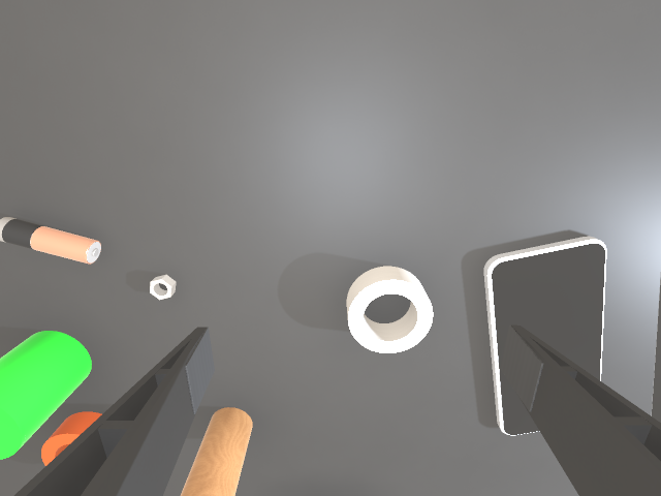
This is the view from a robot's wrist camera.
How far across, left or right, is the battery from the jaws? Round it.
17 cm to the left
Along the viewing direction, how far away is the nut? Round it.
~22 cm
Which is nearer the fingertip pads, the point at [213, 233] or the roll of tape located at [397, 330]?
The roll of tape located at [397, 330]
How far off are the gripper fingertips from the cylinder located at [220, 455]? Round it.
~16 cm
